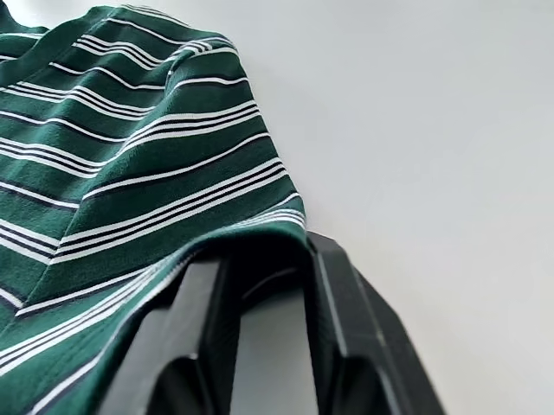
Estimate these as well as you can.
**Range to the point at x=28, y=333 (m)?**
About 0.08m

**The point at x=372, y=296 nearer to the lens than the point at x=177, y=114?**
Yes

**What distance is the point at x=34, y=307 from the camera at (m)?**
About 0.09m

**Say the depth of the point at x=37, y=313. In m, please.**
About 0.09m

